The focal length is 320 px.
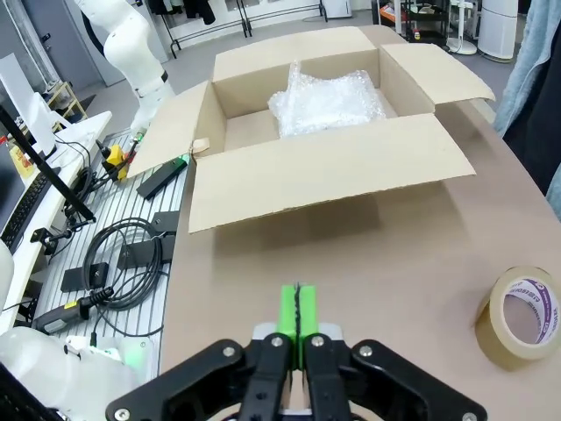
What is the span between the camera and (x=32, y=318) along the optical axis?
1.995ft

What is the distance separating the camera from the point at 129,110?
2955mm

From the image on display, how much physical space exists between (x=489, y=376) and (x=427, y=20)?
3028 millimetres

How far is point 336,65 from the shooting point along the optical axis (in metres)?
0.574

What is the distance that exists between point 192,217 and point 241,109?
36.5 cm

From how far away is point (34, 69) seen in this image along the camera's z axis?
230.5cm

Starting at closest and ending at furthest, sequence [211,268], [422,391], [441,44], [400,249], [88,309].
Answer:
[422,391]
[400,249]
[211,268]
[88,309]
[441,44]

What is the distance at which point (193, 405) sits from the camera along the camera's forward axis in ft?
0.272

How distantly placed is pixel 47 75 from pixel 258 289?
378.0 centimetres

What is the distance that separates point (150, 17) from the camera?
121.18 inches

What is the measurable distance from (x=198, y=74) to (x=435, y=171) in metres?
3.234

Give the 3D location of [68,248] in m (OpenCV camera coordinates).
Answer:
(-0.594, 0.085, 0.731)

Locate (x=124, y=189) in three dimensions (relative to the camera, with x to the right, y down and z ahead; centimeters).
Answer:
(-45.9, -8.6, 83.6)

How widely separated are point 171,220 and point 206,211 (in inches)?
14.63

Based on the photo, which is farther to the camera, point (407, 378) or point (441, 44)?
point (441, 44)

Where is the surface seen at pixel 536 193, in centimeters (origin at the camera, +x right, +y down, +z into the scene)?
(40.6, -4.0, 37.8)

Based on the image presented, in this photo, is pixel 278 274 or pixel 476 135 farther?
pixel 476 135

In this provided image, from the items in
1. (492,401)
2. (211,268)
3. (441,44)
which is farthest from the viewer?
(441,44)

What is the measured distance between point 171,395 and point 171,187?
772 millimetres

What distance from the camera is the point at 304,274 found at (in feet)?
1.284

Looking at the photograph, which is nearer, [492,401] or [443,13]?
[492,401]

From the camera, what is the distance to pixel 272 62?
1.879ft

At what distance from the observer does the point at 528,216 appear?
360mm
